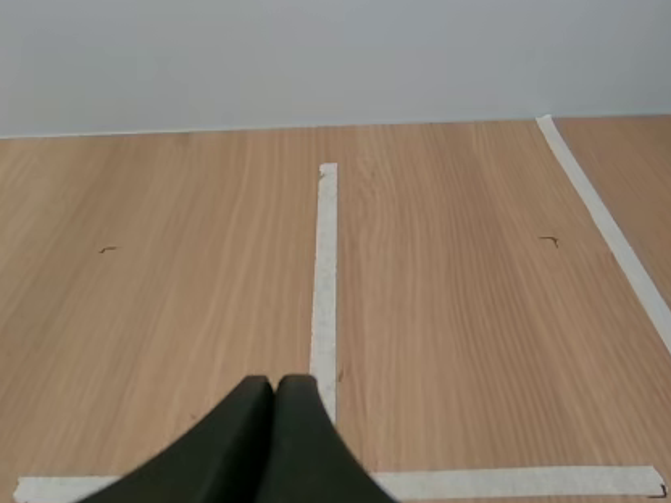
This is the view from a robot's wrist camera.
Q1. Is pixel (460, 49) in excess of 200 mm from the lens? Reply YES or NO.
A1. YES

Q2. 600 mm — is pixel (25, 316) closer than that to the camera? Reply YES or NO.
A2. YES

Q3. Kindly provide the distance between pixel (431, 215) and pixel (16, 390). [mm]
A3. 238 mm

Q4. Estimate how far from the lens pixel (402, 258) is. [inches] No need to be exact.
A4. 14 in

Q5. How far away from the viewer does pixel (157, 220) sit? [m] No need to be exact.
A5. 0.39 m

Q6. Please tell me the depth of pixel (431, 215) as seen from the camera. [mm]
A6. 379 mm

